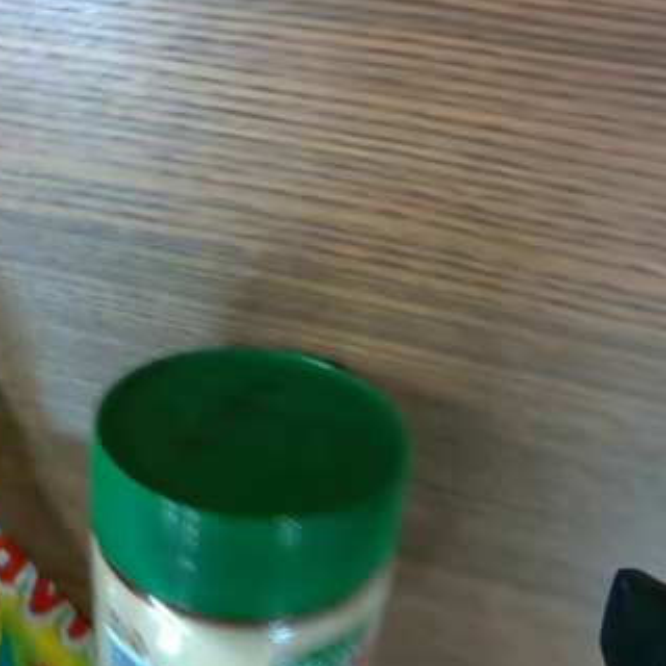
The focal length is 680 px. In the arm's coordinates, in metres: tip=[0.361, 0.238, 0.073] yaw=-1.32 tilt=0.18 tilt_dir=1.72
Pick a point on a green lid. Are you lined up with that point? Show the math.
Green lid: at (252, 450)
Spot straight below the gripper: (324, 485)
Error right in the picture ≈ -0.015 m
Error up in the picture ≈ 0.001 m
Picture right, in the arm's axes = (cos(yaw), sin(yaw)) = (cos(-1.32), sin(-1.32)) = (0.248, -0.969)
Picture up, in the arm's axes = (-sin(yaw), cos(yaw)) = (0.969, 0.248)
Move = error right * picture right + error up * picture up = -0.015 * (0.248, -0.969) + 0.001 * (0.969, 0.248) = (-0.003, 0.015) m
Target = tip + move = (0.361, 0.238) + (-0.003, 0.015) = (0.358, 0.253) m
Distance to move = sqrt((-0.003)^2 + 0.015^2) = 0.015 m
Lined up (within 0.02 m)? 0.015 < 0.02, so yes
